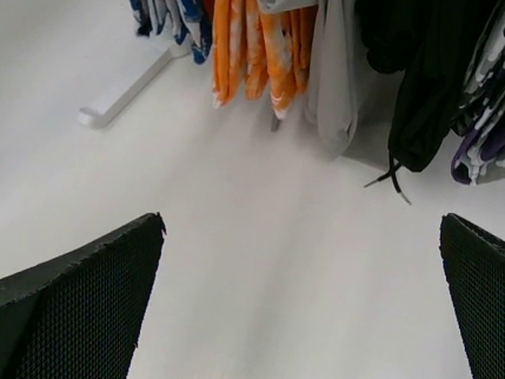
- Do we move right or left to line up with the garments @ (333, 0)?
- Right
- How far ahead of the fingertips, in the direction they point, is the garments @ (333, 0)?
- 23.6 centimetres
